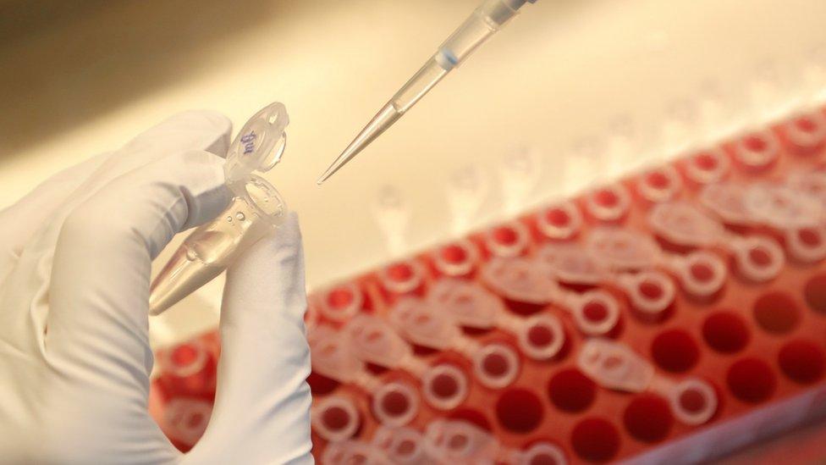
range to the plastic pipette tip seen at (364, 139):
21.2 centimetres.
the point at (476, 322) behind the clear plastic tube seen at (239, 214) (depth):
5.4 centimetres.
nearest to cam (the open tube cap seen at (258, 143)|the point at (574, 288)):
The open tube cap seen at (258, 143).
